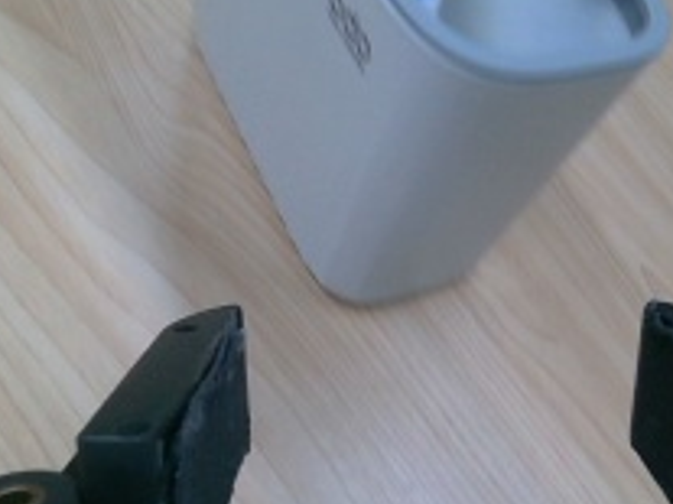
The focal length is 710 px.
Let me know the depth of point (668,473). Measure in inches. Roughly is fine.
Estimated at 3in.
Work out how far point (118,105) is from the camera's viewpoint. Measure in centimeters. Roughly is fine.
Somewhere near 26cm.
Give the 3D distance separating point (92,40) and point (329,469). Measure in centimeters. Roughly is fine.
Estimated: 18cm.
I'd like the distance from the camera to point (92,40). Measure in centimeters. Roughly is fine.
About 27cm.
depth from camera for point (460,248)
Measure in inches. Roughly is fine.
That's 9in.
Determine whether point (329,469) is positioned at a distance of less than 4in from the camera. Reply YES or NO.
NO
